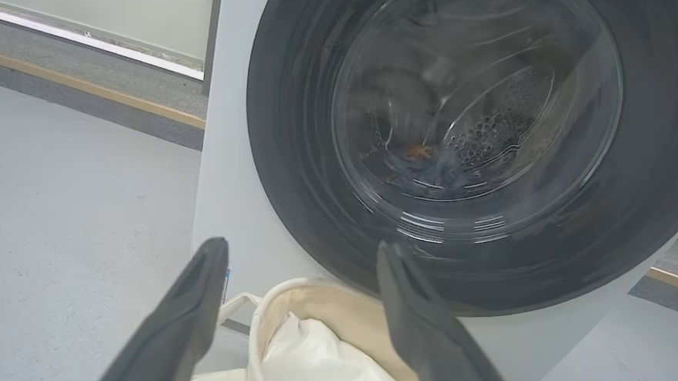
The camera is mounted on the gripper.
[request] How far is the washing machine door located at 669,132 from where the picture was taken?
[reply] Roughly 15.2 in from the viewpoint.
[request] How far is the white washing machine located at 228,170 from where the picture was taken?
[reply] Roughly 20.9 in from the viewpoint.
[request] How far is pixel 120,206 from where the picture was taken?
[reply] Roughly 35.9 in from the viewpoint.
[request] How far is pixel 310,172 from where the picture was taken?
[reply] Roughly 19.1 in from the viewpoint.
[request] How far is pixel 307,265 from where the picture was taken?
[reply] Roughly 22.8 in from the viewpoint.
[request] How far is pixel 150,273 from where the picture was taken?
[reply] Roughly 29.4 in from the viewpoint.
